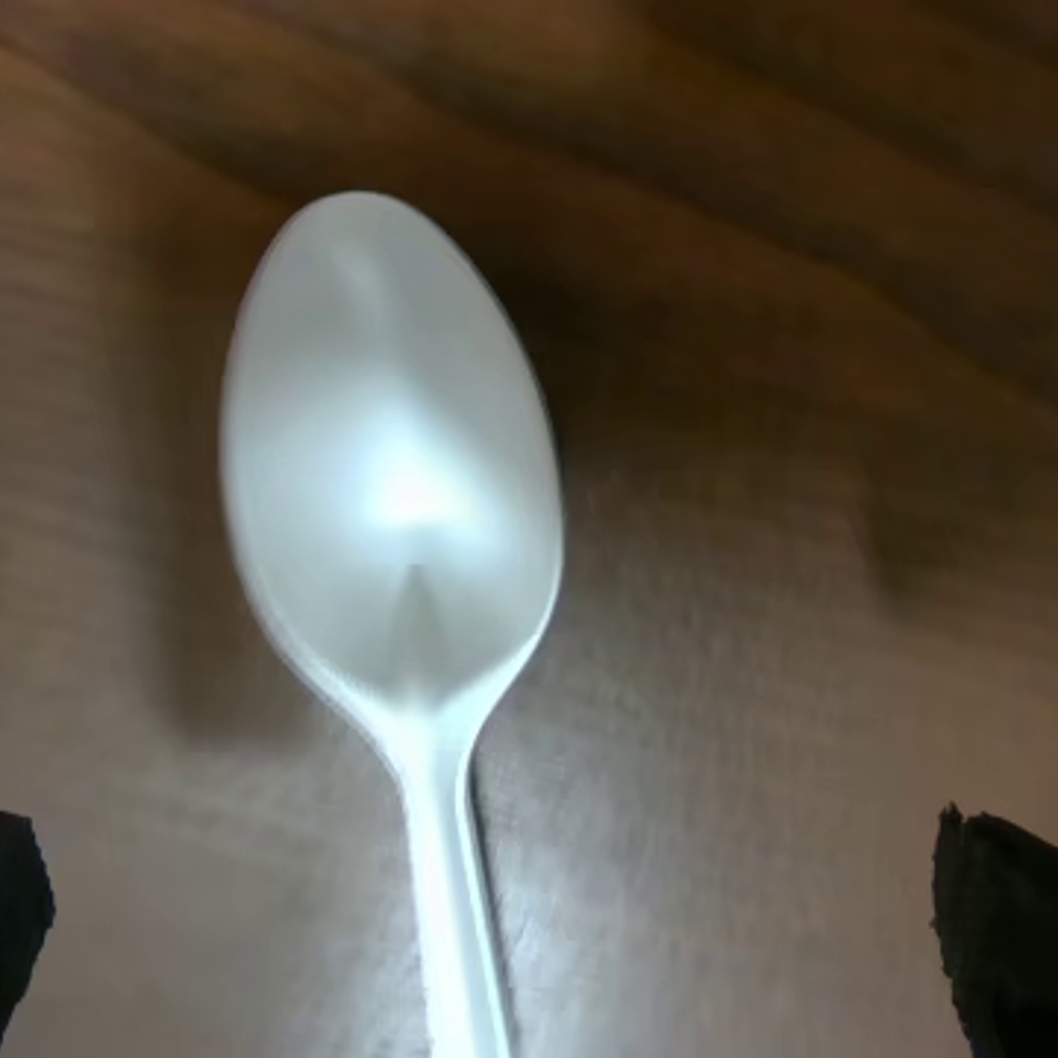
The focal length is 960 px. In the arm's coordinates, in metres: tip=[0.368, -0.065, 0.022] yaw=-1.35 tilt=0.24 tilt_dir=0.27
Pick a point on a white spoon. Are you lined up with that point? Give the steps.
White spoon: at (389, 454)
Going straight down, the gripper lands at: (473, 745)
Error right in the picture ≈ -0.010 m
Error up in the picture ≈ 0.039 m
Picture right, in the arm's axes = (cos(yaw), sin(yaw)) = (cos(-1.35), sin(-1.35)) = (0.219, -0.976)
Picture up, in the arm's axes = (-sin(yaw), cos(yaw)) = (0.976, 0.219)
Move = error right * picture right + error up * picture up = -0.010 * (0.219, -0.976) + 0.039 * (0.976, 0.219) = (0.036, 0.018) m
Target = tip + move = (0.368, -0.065) + (0.036, 0.018) = (0.404, -0.047) m
Length of the move = sqrt(0.036^2 + 0.018^2) = 0.040 m
Lined up (within 0.02 m)? 0.040 >= 0.02, so no
